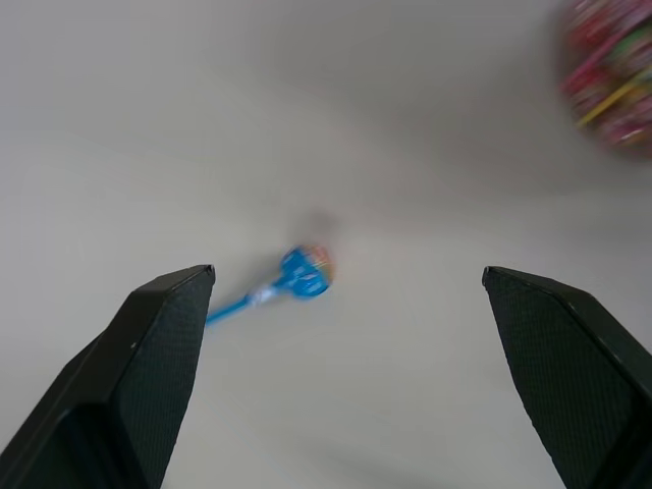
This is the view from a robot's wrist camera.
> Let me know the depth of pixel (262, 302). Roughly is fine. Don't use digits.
seven inches
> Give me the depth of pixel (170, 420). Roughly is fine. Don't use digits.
three inches
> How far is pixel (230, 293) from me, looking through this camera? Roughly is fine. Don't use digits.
seven inches
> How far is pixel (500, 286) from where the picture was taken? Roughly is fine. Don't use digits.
four inches
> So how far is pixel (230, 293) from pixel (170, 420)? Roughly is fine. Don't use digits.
four inches
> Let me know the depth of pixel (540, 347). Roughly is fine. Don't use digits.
three inches
